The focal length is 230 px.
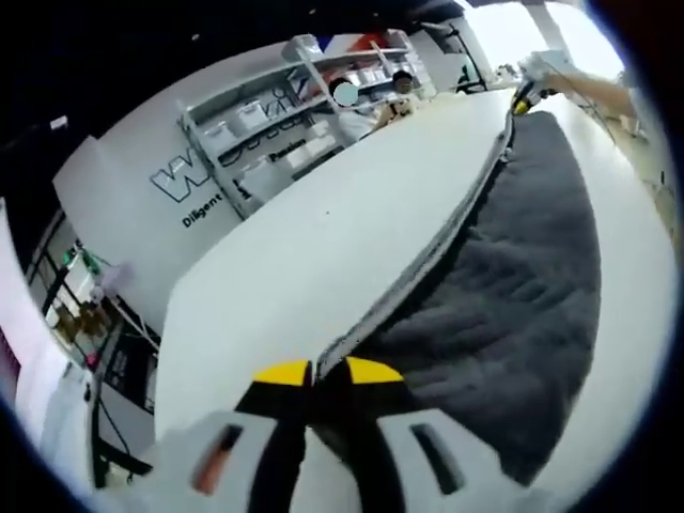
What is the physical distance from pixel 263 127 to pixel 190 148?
92.3 centimetres

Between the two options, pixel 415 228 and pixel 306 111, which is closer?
pixel 415 228

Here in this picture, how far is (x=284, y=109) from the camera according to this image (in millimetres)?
2444

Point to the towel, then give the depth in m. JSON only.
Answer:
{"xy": [513, 278], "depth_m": 0.132}

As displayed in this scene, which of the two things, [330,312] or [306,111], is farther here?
[306,111]

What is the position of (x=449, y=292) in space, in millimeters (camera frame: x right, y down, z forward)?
(88, 28, 159)

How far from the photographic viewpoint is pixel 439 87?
12.103 ft

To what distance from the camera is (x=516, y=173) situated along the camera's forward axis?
0.216m

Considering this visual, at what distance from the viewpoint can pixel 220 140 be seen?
166.4 cm

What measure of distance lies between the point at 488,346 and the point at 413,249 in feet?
0.472

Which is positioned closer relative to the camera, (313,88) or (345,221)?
(345,221)

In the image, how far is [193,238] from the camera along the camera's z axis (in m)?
2.095

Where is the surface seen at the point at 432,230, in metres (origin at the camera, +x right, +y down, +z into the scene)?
(0.111, -0.030, 0.244)

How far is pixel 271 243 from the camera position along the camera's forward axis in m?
0.490

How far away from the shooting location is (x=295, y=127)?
8.469 ft

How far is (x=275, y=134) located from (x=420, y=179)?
2662 mm

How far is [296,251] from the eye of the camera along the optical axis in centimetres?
38.4

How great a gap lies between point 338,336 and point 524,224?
0.210 m
